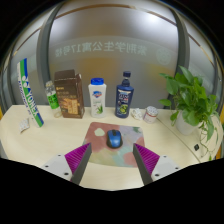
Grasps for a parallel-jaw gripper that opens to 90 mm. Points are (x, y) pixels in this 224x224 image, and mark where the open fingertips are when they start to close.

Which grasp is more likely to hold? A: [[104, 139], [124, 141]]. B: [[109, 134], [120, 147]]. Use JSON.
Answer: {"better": "A", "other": "finger_hits_object"}

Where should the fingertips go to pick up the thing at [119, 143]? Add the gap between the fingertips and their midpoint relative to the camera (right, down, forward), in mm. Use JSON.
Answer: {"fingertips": [[104, 138], [124, 141]], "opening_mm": 84, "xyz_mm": [10, 116, 347]}

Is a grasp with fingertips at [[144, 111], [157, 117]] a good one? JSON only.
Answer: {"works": true}

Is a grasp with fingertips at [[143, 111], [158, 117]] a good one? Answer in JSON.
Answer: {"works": true}

